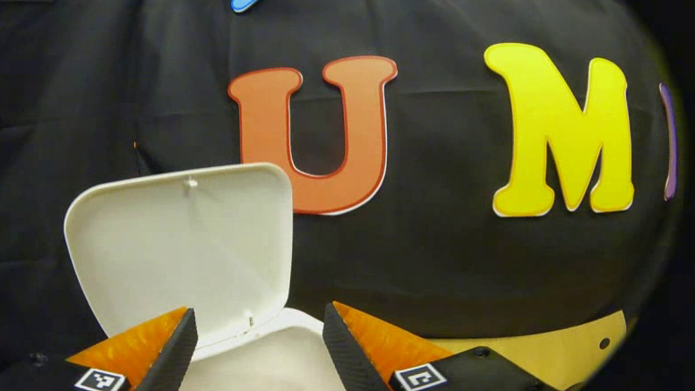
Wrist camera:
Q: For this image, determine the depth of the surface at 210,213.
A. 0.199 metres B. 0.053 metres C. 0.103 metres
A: A. 0.199 metres
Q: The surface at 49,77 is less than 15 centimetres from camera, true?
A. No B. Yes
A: A. No
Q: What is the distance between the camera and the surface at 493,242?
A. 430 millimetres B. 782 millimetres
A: A. 430 millimetres
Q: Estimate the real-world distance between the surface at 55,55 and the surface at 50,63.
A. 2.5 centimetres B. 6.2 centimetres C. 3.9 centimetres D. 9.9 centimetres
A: A. 2.5 centimetres
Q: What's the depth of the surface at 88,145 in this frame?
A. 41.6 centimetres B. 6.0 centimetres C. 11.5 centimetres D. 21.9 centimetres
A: A. 41.6 centimetres
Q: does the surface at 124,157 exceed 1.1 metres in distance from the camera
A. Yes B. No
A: B. No
